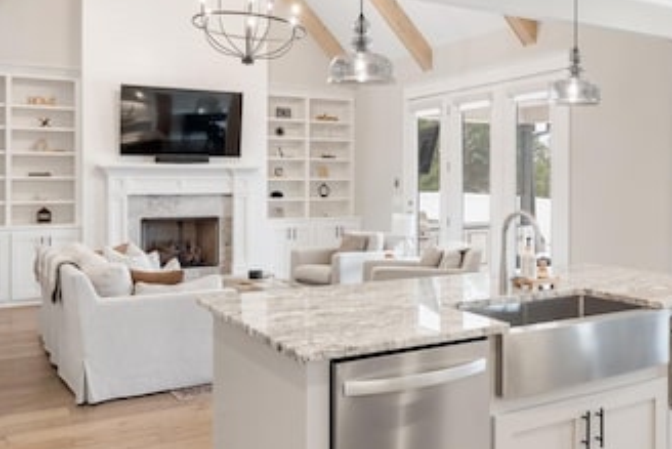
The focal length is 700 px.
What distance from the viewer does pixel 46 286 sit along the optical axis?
5.62 meters

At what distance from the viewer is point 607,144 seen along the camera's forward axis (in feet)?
19.3

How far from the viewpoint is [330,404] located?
2.14 m

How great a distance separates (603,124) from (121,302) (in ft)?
13.6

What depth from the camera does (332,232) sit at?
10.3 meters

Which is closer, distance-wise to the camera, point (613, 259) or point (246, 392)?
point (246, 392)

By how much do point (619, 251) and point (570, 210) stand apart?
29.5 inches

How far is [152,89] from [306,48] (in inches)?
107

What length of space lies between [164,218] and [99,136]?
1.23m

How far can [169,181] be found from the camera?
8660 millimetres

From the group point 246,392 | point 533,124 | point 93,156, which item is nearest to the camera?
point 246,392

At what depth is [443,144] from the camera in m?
8.40

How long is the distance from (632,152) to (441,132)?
10.2 feet

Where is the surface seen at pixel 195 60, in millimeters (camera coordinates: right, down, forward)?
(-1724, -2050, 8836)

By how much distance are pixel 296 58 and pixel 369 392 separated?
8.59 m

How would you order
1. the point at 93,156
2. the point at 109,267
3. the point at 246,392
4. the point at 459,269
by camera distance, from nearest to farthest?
the point at 246,392
the point at 109,267
the point at 459,269
the point at 93,156

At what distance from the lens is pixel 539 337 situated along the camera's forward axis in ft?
7.97

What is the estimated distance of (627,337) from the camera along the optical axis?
2.66 meters

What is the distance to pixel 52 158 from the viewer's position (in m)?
8.68

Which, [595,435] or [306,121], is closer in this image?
[595,435]

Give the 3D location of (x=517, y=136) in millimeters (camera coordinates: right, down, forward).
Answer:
(1916, -930, 7178)

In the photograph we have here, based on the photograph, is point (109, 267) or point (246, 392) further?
point (109, 267)

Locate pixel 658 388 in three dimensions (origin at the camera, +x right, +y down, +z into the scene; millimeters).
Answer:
(1344, 682, 2822)
